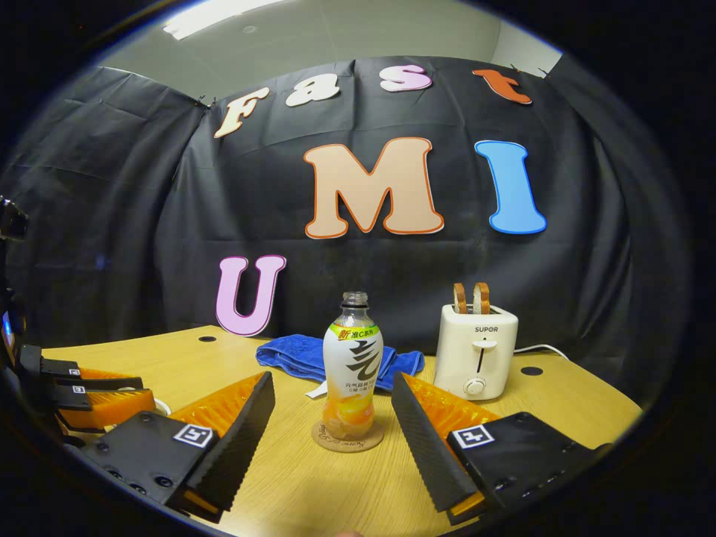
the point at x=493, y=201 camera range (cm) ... 44.5
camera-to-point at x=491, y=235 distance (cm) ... 45.3
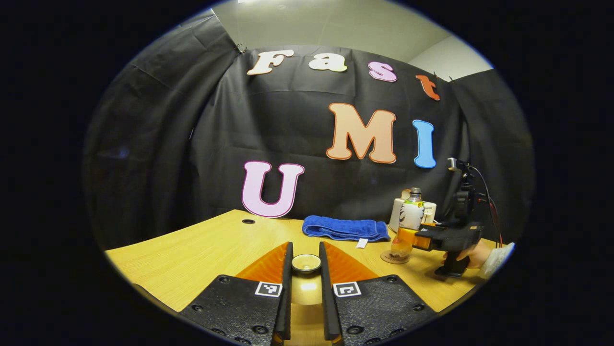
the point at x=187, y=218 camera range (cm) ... 56.7
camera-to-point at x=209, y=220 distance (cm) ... 46.9
